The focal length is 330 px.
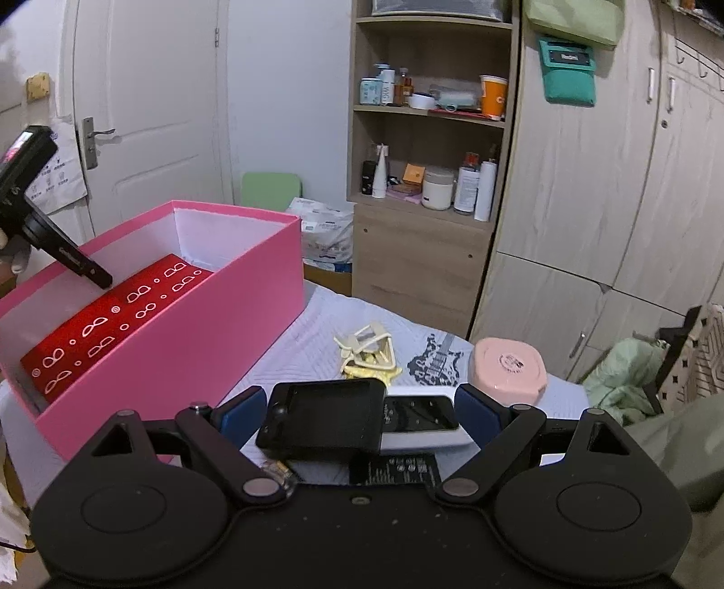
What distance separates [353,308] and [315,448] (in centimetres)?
19.8

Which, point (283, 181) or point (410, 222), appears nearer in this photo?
point (410, 222)

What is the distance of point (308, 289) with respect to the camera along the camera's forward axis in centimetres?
40.2

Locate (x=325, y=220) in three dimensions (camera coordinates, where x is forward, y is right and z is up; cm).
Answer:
(128.2, -12.7, 36.3)

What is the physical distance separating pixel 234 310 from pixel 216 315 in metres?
0.022

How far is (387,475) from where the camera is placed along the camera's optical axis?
0.682 feet

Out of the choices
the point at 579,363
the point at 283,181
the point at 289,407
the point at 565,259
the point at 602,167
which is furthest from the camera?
the point at 283,181

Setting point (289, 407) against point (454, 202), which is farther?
point (454, 202)

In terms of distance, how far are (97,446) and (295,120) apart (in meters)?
1.548

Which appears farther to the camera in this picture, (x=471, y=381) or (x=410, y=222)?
(x=410, y=222)

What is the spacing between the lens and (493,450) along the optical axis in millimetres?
68

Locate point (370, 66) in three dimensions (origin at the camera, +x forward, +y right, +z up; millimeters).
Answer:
(880, 41, 800)

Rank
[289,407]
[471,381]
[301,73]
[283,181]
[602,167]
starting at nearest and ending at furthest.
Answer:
[289,407]
[471,381]
[602,167]
[301,73]
[283,181]

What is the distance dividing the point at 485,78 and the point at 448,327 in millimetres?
815

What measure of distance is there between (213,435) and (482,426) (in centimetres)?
8.6

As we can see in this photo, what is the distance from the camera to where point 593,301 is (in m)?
0.812

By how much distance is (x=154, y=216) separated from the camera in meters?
0.353

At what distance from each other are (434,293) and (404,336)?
0.775 meters

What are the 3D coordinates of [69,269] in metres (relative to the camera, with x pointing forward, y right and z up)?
(0.254, -0.301, 0.046)

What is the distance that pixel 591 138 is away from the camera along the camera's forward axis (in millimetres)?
610

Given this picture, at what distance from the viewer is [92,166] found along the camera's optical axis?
87.9cm

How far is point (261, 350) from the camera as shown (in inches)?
11.87

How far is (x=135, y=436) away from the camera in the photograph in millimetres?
67
